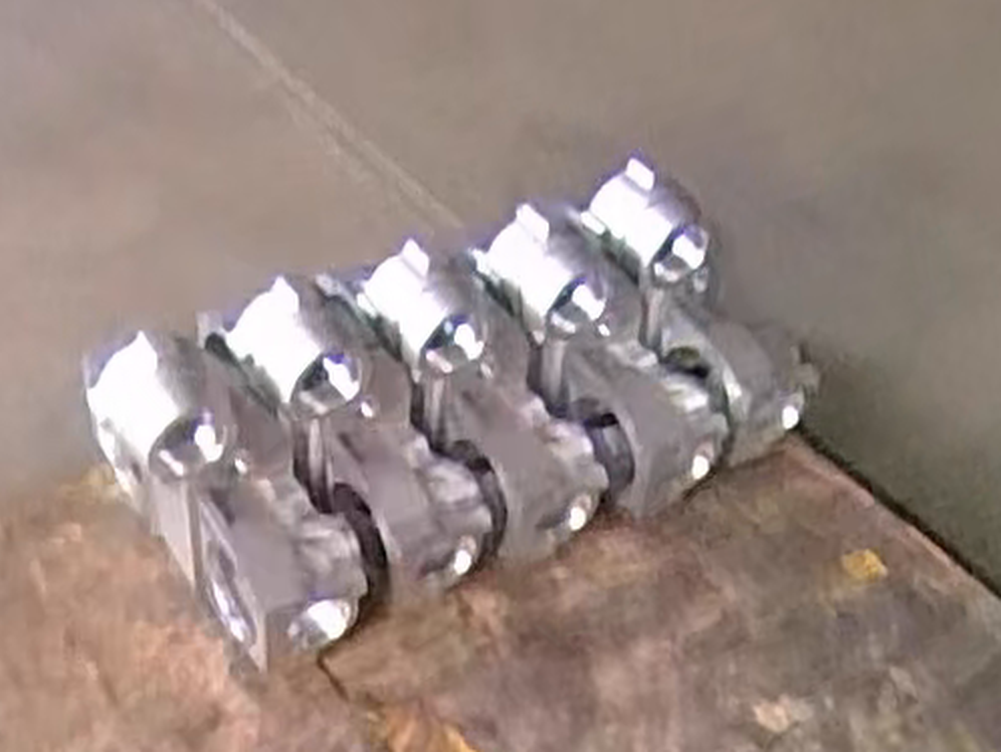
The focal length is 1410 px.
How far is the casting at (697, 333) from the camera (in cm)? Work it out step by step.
Endpoints: (613, 173), (783, 436)
Real span ≈ 38.9 cm
Span in the image = √((783 − 613)² + (436 − 173)²) = 313 px
Distance = focal length × real span / span in the image = 1410 × 38.9 / 313 = 175.2 cm
